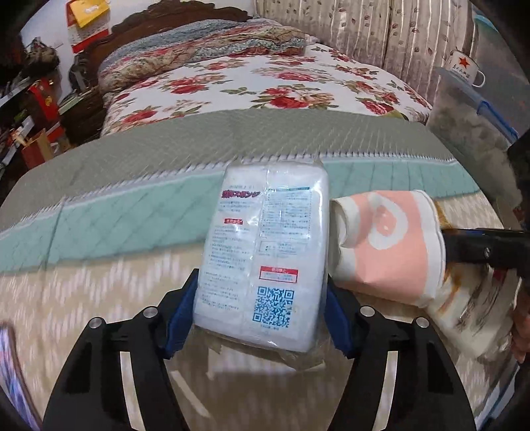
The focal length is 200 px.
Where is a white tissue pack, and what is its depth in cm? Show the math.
Pixel: (265, 239)
Edge pixels: (205, 241), (327, 261)
Size in pixels = sqrt((327 - 205)^2 + (261 - 241)^2) = 124 px
Actual size: about 6.0 cm
Depth = focal length * actual size / size in pixels = 200 * 6.0 / 124 = 9.7 cm
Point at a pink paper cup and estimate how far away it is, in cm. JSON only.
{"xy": [388, 245], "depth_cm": 10.1}
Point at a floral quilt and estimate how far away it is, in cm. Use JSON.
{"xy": [265, 83], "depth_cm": 56.2}
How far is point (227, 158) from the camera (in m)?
0.20
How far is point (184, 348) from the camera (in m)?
0.10
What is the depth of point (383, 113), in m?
0.47
